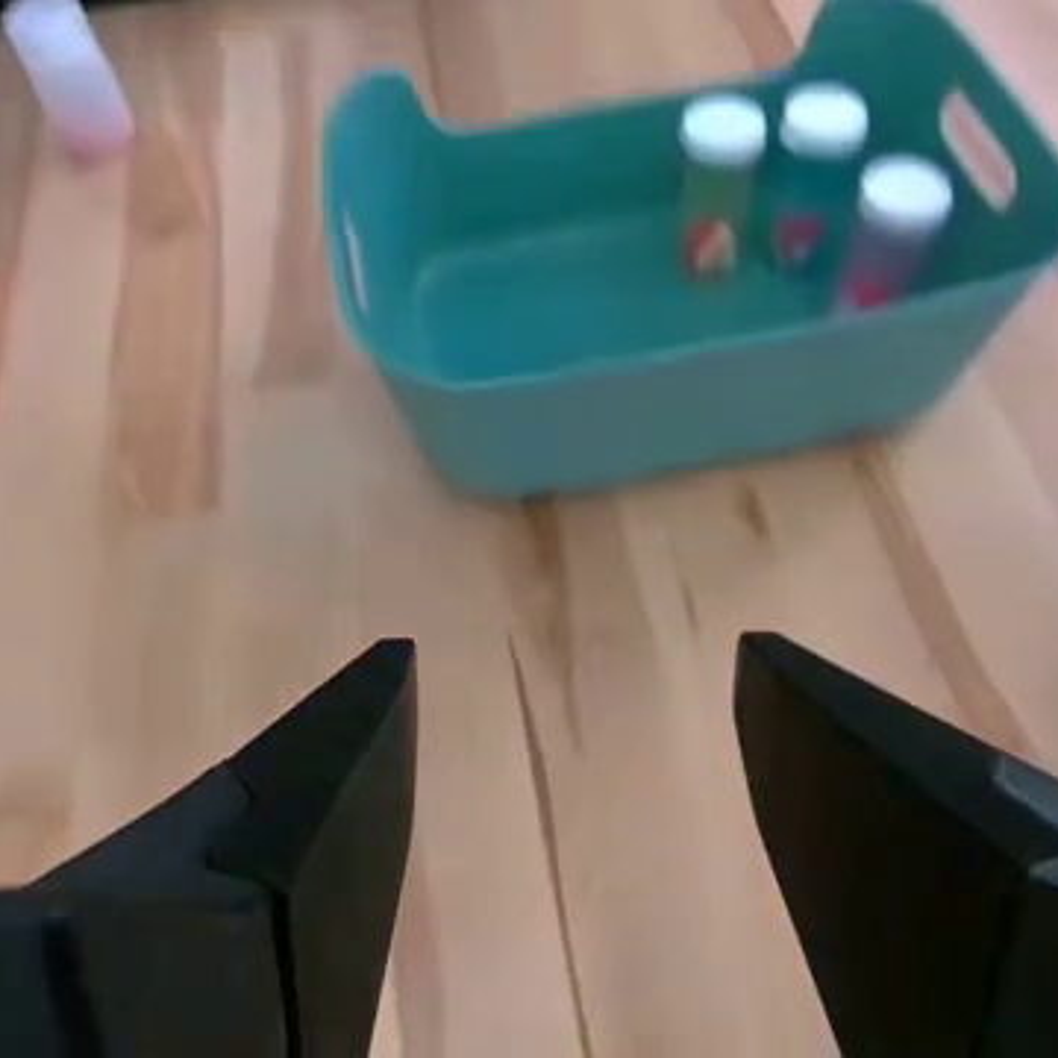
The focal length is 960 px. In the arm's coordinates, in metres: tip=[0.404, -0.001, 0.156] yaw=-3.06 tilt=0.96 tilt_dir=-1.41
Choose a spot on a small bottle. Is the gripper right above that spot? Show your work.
Small bottle: at (724, 119)
Going straight down, the gripper lands at: (619, 944)
Error right in the picture ~ 0.051 m
Error up in the picture ~ 0.235 m
Picture right, in the arm's axes = (cos(yaw), sin(yaw)) = (cos(-3.06), sin(-3.06)) = (-0.997, -0.082)
Picture up, in the arm's axes = (-sin(yaw), cos(yaw)) = (0.082, -0.997)
Move = error right * picture right + error up * picture up = 0.051 * (-0.997, -0.082) + 0.235 * (0.082, -0.997) = (-0.032, -0.238) m
Goal = tip + move = (0.404, -0.001) + (-0.032, -0.238) = (0.372, -0.239) m
Distance to move = sqrt((-0.032)**2 + (-0.238)**2) = 0.240 m
Lined up (within 0.02 m)? 0.240 >= 0.02, so no
